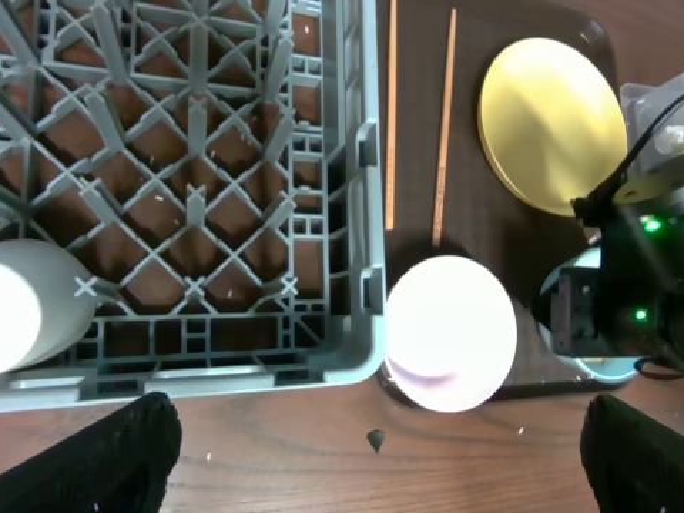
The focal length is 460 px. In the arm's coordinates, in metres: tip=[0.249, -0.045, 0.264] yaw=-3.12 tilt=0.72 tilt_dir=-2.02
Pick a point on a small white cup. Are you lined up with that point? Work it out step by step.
Small white cup: pixel (2, 314)
Spot straight below the gripper: (248, 363)
Offset right in the picture: about -0.117 m
Offset up in the picture: about 0.025 m
Picture right, in the arm's axes = (cos(yaw), sin(yaw)) = (cos(-3.12), sin(-3.12)) = (-1.000, -0.022)
Picture up, in the arm's axes = (-sin(yaw), cos(yaw)) = (0.022, -1.000)
Move = offset right * picture right + offset up * picture up = -0.117 * (-1.000, -0.022) + 0.025 * (0.022, -1.000) = (0.118, -0.022) m
Goal = tip + move = (0.249, -0.045) + (0.118, -0.022) = (0.367, -0.067) m
Distance to move = sqrt(0.118^2 + (-0.022)^2) = 0.120 m
Lined up (within 0.02 m)? 0.120 >= 0.02, so no
